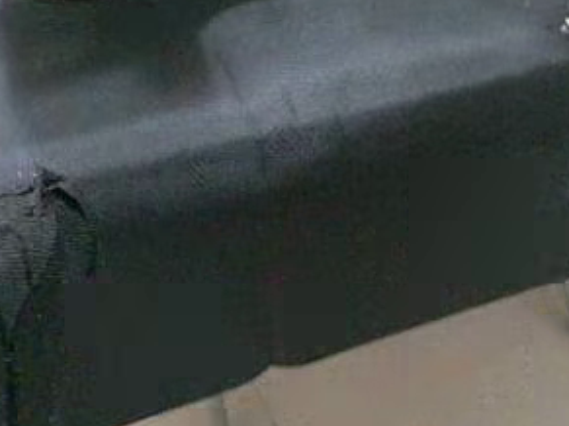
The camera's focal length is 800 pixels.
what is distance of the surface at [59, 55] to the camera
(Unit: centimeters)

Around 21.9 cm.

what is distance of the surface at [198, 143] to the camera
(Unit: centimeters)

Around 20.9 cm.

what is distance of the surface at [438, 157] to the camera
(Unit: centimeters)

Around 23.0 cm.

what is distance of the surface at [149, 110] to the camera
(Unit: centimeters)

Around 21.2 cm.

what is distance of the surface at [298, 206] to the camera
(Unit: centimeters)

Around 22.5 cm.

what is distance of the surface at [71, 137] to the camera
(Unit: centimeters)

Around 20.6 cm.

